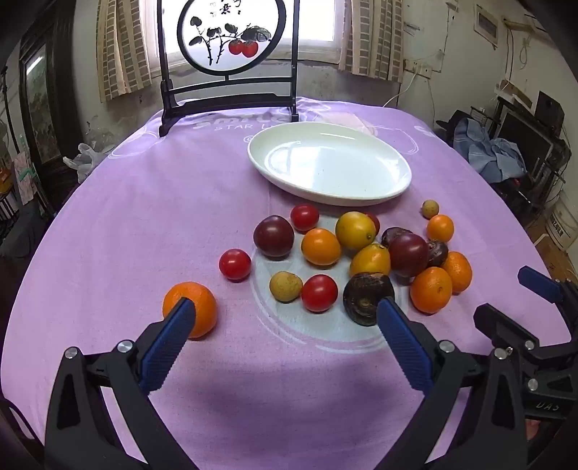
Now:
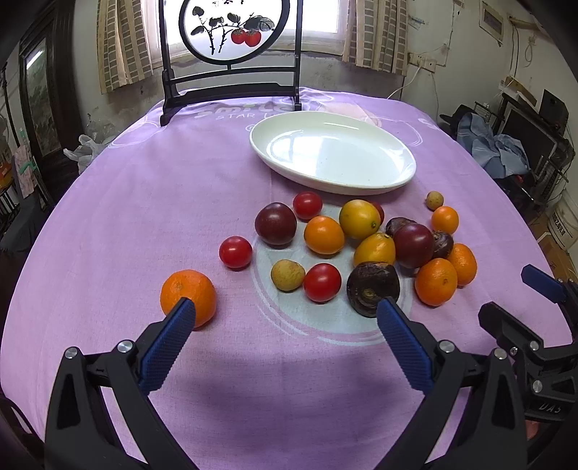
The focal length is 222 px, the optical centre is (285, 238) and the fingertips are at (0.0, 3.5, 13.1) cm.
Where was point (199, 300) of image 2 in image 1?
[200, 311]
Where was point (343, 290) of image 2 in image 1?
[339, 300]
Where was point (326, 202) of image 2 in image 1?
[323, 213]
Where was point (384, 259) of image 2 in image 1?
[379, 269]
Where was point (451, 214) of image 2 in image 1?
[446, 222]
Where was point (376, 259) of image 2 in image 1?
[372, 270]
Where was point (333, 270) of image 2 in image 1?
[330, 281]
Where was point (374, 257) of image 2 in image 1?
[370, 268]
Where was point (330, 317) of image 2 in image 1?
[327, 326]
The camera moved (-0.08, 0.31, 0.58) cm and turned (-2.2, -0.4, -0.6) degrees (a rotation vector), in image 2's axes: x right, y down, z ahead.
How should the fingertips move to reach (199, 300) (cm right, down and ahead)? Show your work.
Same point in image 1: (200, 311)
Lens distortion: small
Without the rotation = (200, 311) rotated by (2.2, 0.4, 0.6) degrees = (202, 301)
Disparity in x = 202 - 199 = 3 px, too small to triangulate
Estimated depth ≈ 14.5 cm
Right of the camera ≈ -6.1 cm
Down from the camera ≈ 4.4 cm
Offset = (right, down, depth) - fingertips = (-6.1, 4.4, 14.5) - (0.0, 3.5, 13.1) = (-6.1, 0.9, 1.4) cm
Between the fingers? no
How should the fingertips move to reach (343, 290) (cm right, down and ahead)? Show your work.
Same point in image 1: (339, 300)
Lens distortion: small
Without the rotation = (339, 300) rotated by (2.2, 0.4, 0.6) degrees = (339, 292)
Disparity in x = 339 - 343 = -4 px, too small to triangulate
Estimated depth ≈ 18.4 cm
Right of the camera ≈ 4.9 cm
Down from the camera ≈ 4.5 cm
Offset = (right, down, depth) - fingertips = (4.9, 4.5, 18.4) - (0.0, 3.5, 13.1) = (4.9, 1.0, 5.3) cm
Between the fingers? no
